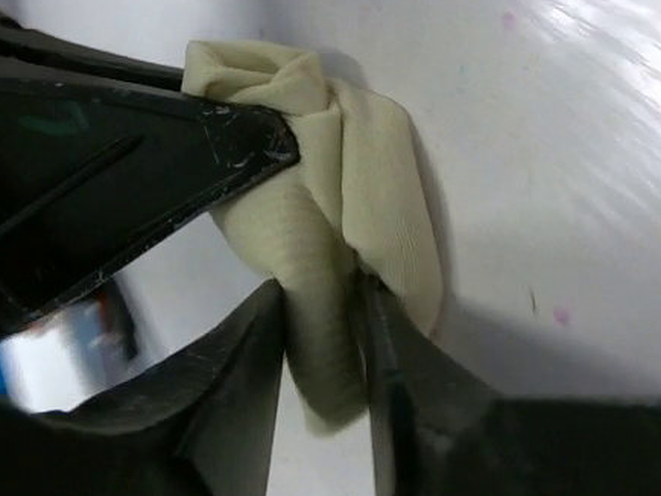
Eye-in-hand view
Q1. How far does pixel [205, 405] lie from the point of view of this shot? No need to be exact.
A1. 77 millimetres

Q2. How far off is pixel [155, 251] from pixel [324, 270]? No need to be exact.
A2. 249 millimetres

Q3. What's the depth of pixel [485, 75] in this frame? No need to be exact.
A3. 110 millimetres

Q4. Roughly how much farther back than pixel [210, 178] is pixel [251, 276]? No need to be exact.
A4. 97 millimetres

